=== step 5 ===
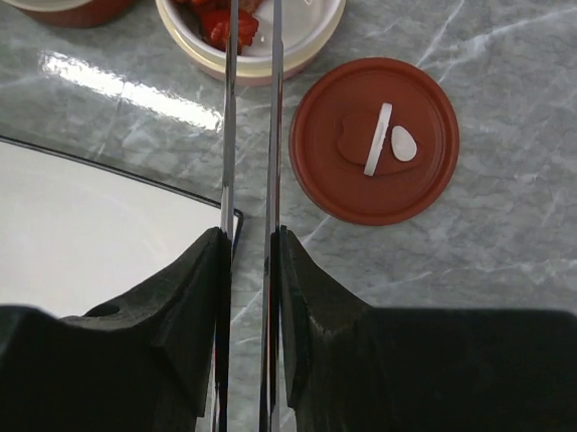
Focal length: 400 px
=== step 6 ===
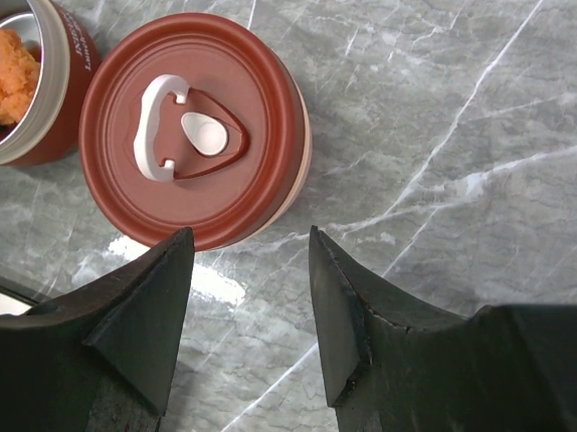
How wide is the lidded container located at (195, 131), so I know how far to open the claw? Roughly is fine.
approximately 116 mm
